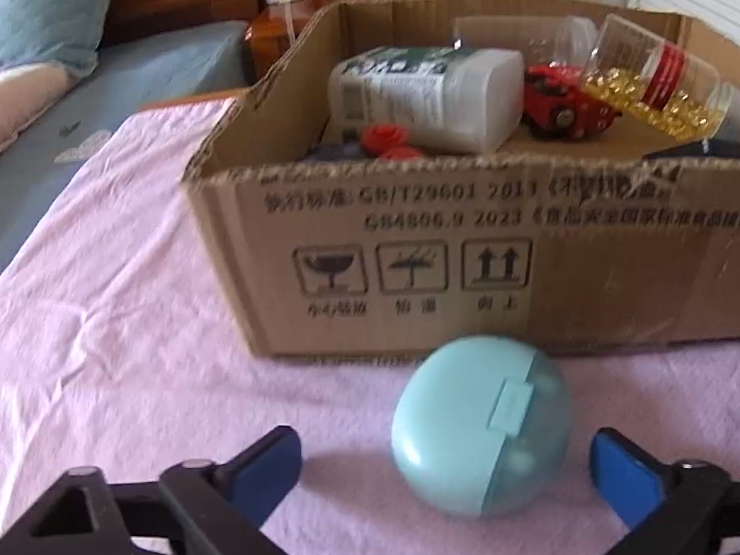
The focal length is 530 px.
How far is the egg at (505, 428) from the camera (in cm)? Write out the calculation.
Physical size ~ 5.0 cm
Opposite edges: (394, 416), (569, 436)
Size in the image = sqrt((569 - 394)**2 + (436 - 416)**2) = 176 px
Distance from the camera = focal length * physical size / size in the image = 530 * 5.0 / 176 = 15.1 cm
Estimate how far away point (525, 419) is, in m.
0.142
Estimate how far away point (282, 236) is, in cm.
14.1
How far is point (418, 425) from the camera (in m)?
0.143
